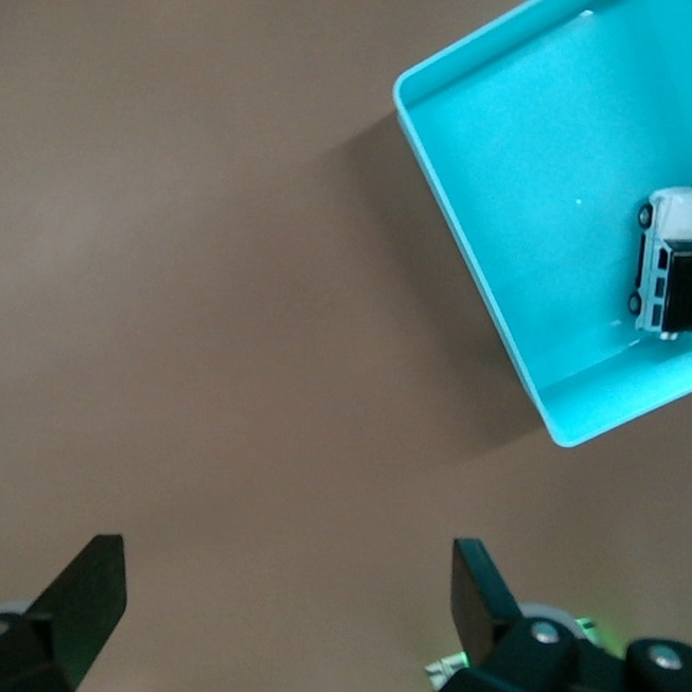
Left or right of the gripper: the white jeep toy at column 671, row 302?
Right.
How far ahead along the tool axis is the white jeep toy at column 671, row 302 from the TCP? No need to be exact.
Estimated 31cm.
